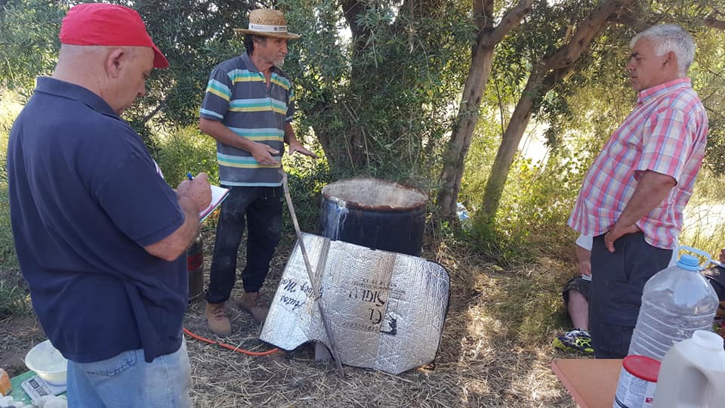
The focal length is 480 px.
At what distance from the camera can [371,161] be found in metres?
4.10

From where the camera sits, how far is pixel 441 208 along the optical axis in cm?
507

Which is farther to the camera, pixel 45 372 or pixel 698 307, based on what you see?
pixel 45 372

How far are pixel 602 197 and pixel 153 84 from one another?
371cm

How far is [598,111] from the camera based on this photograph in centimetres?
516

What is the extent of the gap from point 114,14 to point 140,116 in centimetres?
338

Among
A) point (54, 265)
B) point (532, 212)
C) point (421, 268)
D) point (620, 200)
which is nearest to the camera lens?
point (54, 265)

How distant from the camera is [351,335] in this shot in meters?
2.99

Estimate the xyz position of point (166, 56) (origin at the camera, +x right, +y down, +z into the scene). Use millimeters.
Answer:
(-1648, -1242, 4066)

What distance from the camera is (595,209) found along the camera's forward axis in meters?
2.60

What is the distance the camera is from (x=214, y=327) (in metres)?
3.37

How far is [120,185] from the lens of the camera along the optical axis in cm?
125

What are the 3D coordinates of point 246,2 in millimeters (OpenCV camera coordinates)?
(-1004, -1743, 4188)

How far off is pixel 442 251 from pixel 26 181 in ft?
12.4

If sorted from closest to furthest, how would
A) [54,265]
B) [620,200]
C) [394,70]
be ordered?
[54,265] < [620,200] < [394,70]

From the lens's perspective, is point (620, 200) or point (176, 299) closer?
point (176, 299)

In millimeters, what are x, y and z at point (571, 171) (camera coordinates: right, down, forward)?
(2440, -375, 5648)

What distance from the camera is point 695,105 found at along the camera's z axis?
7.56 feet

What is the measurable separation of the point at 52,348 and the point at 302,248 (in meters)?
1.48

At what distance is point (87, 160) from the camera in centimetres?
123

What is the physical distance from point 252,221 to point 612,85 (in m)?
3.71

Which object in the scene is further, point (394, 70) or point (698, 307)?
point (394, 70)

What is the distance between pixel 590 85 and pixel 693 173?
8.62 ft
